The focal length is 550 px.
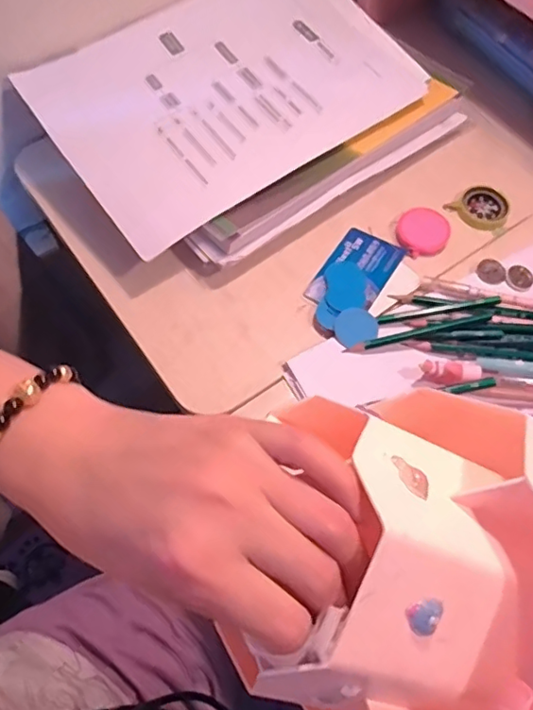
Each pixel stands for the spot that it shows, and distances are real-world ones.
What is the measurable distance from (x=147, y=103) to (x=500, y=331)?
349 mm

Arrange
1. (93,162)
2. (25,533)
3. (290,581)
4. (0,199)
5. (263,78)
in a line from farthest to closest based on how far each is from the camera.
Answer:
(25,533) → (0,199) → (263,78) → (93,162) → (290,581)

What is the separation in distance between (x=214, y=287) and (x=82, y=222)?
133 mm

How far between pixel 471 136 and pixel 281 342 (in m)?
0.309

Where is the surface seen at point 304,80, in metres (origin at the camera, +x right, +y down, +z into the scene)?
(0.034, -0.247, 0.498)

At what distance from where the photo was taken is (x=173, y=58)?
0.498 m

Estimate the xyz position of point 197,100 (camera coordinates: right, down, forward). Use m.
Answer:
(-0.060, -0.222, 0.483)

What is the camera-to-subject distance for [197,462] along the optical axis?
0.197 meters

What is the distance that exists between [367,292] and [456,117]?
0.705 ft

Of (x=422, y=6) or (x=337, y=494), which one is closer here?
(x=337, y=494)

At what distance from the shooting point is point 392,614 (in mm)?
196

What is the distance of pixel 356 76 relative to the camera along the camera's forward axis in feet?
1.642

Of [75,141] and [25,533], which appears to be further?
[25,533]

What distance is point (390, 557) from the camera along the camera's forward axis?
0.632 feet

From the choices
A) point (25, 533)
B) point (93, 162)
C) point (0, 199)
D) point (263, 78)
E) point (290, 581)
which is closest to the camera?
point (290, 581)

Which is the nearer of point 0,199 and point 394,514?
point 394,514

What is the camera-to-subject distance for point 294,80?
49.7 cm

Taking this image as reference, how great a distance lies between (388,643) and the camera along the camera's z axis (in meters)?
0.198

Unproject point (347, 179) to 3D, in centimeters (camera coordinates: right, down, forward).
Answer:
(7.0, -15.2, 48.1)

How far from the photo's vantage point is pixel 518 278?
46.3 cm

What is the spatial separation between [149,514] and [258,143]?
363mm

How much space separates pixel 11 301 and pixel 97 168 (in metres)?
0.215

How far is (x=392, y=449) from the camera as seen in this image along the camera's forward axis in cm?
22.0
